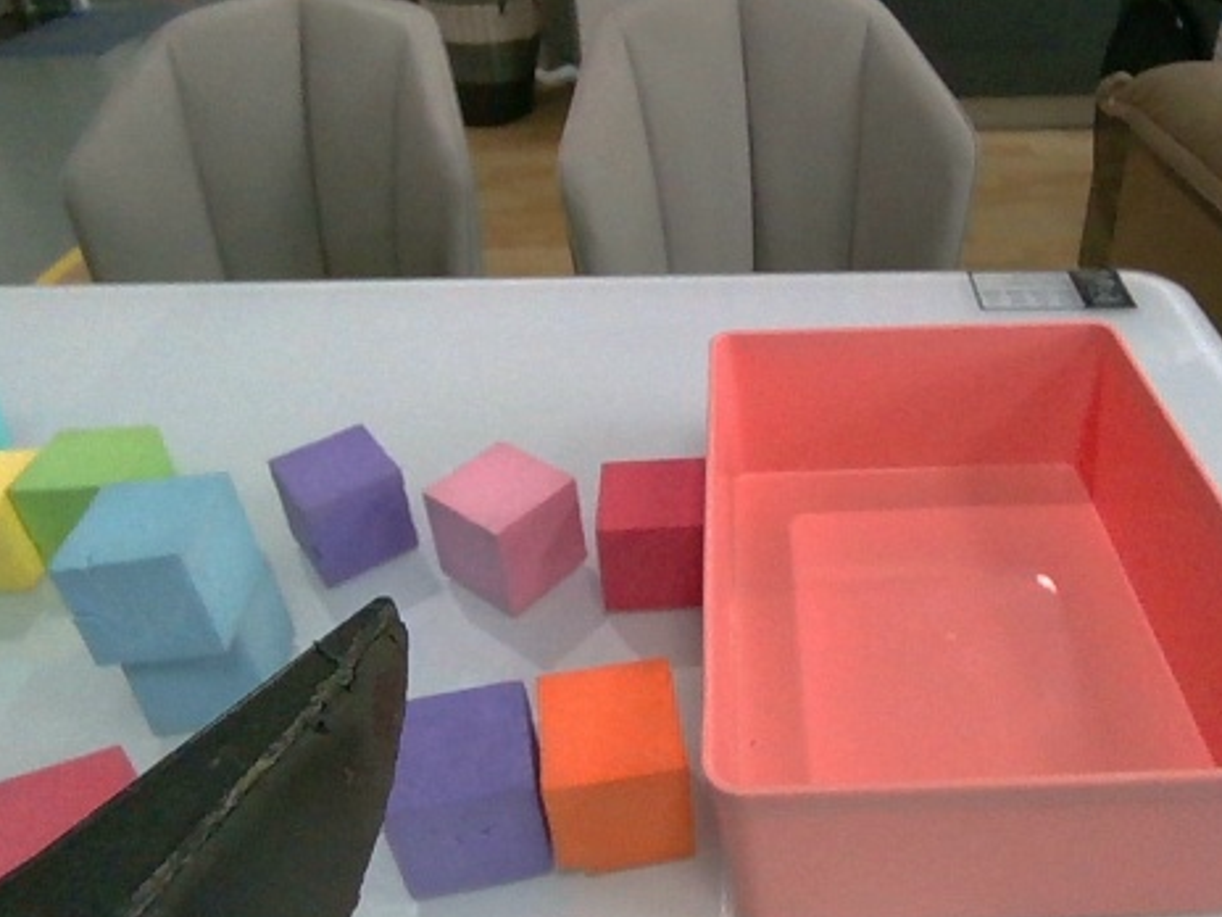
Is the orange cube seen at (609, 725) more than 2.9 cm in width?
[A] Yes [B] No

[A]

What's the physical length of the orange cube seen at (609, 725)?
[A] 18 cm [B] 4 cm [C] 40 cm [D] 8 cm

[D]

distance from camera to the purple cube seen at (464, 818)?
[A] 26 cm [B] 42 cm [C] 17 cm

[B]

